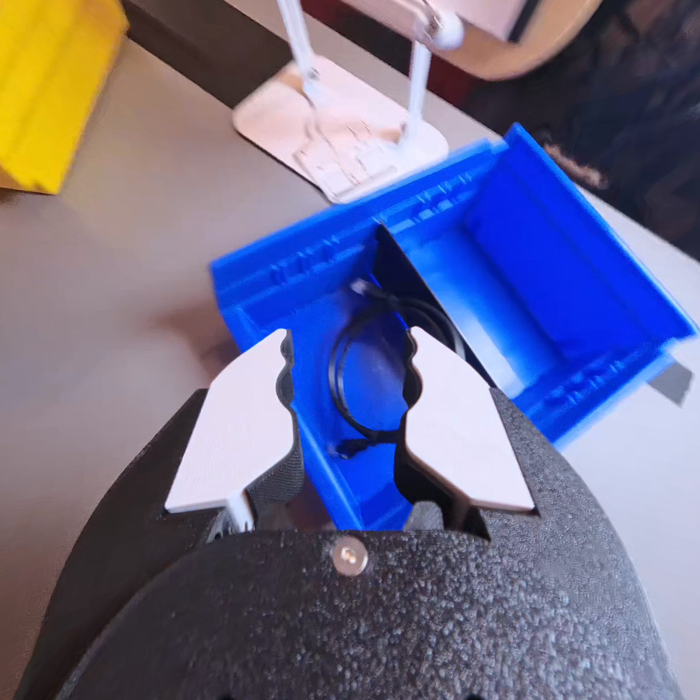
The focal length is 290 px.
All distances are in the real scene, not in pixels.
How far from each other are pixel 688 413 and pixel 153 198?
0.61 metres

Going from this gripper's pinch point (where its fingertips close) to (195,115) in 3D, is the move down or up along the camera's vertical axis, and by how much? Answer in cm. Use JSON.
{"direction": "up", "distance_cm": 27.0}

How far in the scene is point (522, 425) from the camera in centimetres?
7.9

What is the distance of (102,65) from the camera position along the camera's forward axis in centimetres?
34.2

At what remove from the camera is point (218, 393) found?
8.9 centimetres

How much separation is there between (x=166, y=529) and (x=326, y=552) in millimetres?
32

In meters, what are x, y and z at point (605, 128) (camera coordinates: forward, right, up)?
(1.337, 1.162, 1.008)

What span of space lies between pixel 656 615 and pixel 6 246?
684 mm

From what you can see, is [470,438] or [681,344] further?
[681,344]

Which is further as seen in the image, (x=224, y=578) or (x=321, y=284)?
(x=321, y=284)

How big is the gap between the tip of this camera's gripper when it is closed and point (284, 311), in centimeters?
15.5

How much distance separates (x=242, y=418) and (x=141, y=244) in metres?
0.31

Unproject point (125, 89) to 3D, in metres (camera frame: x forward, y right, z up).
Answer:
(0.349, -0.266, 0.310)

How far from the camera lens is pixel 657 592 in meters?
0.26

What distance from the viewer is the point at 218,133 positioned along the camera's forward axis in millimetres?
345

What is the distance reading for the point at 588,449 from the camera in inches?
11.25

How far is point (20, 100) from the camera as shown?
0.844 feet

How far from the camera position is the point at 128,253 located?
29.7 centimetres

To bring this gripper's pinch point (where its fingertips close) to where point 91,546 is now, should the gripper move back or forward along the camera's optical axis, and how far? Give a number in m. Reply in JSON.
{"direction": "back", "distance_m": 0.090}

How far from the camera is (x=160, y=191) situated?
0.32 m

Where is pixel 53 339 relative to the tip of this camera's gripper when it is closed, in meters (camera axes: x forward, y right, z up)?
(0.124, -0.270, 0.001)

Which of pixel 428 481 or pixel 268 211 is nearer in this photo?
pixel 428 481

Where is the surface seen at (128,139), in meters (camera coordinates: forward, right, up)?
(0.331, -0.250, 0.238)

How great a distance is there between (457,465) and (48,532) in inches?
12.90

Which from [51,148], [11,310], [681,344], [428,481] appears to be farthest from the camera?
[681,344]

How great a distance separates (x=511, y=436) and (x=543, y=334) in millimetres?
290

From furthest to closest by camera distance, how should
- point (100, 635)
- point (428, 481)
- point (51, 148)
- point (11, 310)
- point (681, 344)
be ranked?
1. point (681, 344)
2. point (51, 148)
3. point (11, 310)
4. point (428, 481)
5. point (100, 635)
